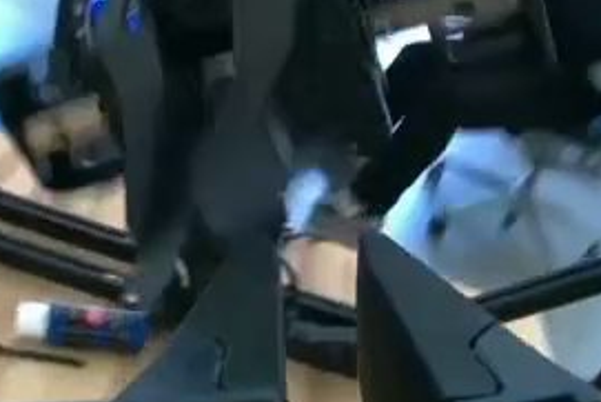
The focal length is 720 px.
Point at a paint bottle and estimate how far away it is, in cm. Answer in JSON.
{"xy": [65, 327], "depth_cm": 55.1}
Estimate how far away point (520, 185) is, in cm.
280.8
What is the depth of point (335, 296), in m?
0.709
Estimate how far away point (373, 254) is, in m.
0.099
